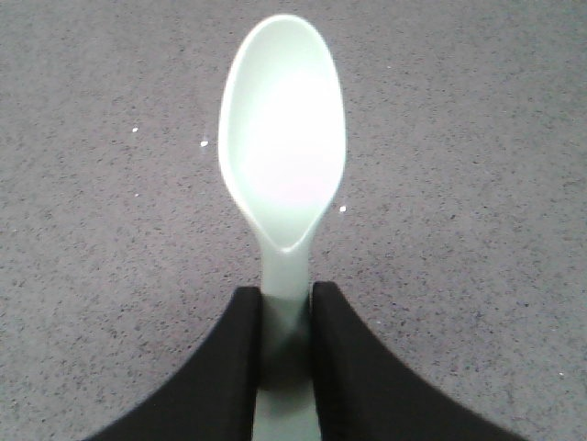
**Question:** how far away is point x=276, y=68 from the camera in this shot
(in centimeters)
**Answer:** It's roughly 12.1 centimeters from the lens.

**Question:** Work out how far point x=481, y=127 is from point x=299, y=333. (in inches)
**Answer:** Approximately 17.2 inches.

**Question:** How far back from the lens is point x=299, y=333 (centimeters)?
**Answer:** That's 11.5 centimeters.

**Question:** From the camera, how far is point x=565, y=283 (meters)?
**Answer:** About 0.411 meters.

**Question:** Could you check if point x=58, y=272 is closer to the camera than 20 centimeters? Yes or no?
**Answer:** no

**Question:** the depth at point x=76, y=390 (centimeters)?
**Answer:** Around 36.8 centimeters.

